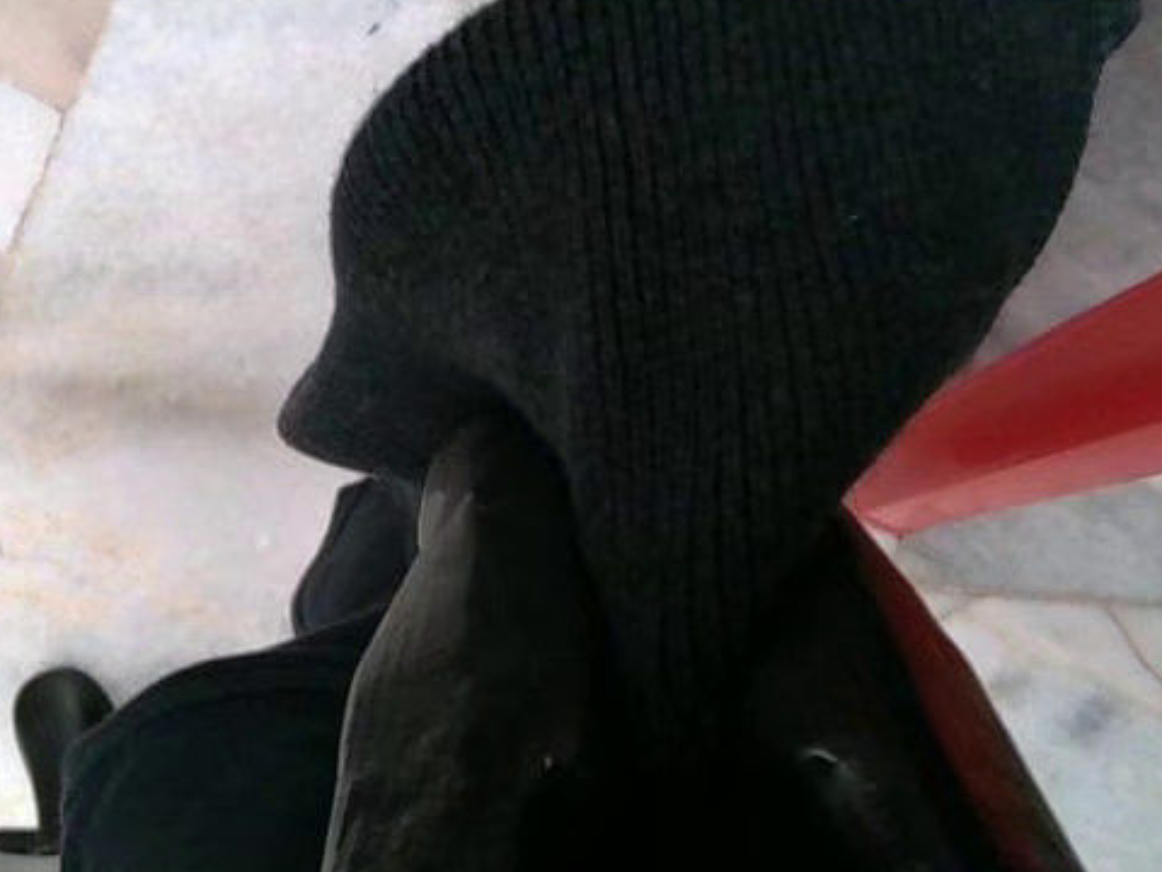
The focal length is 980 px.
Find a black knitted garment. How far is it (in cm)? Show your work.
Location: (705, 199)
Edges: (439, 44), (930, 389)
Size in the image = sqrt((930 - 439)**2 + (389 - 44)**2) = 600 px
True size ~ 3.9 cm
Depth = focal length * true size / size in the image = 980 * 3.9 / 600 = 6.4 cm
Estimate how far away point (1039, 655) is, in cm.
60.2
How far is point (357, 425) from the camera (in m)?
0.109
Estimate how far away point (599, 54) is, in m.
0.060
